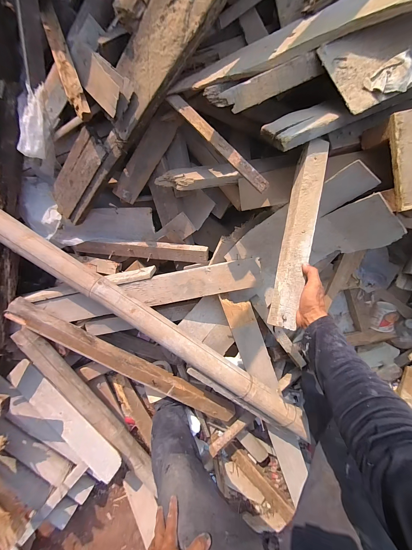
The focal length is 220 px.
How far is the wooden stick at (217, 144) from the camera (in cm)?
54.7
